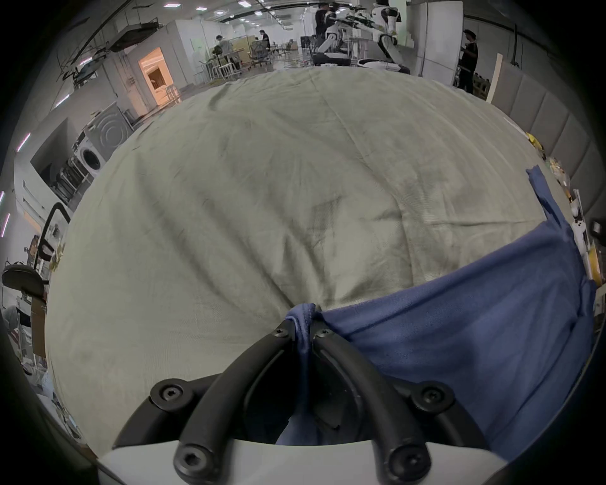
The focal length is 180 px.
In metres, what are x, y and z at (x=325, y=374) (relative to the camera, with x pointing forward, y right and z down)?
(0.072, 0.011, 0.064)

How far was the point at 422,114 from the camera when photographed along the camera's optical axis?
0.656ft

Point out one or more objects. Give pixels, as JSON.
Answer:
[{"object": "shirt", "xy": [459, 329]}]

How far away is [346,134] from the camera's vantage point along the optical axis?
16.5 cm

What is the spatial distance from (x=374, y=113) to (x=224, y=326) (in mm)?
288

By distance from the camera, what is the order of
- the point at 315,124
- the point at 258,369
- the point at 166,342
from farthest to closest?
the point at 315,124
the point at 166,342
the point at 258,369

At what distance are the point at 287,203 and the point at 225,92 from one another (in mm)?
499

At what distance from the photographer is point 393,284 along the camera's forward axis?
3.62 inches

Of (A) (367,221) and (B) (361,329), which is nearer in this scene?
(B) (361,329)

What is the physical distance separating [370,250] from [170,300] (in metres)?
0.137

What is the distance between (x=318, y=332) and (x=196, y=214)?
12.6cm

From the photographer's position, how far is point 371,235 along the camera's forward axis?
108 mm

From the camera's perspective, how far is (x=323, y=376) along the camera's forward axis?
2.89 inches

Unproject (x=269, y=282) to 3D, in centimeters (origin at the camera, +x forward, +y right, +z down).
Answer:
(9.9, -1.9, 2.2)

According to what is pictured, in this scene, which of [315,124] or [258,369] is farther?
[315,124]

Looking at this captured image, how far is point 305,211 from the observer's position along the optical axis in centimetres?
12.0

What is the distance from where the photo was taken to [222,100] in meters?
0.302

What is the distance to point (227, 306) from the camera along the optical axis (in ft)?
0.310
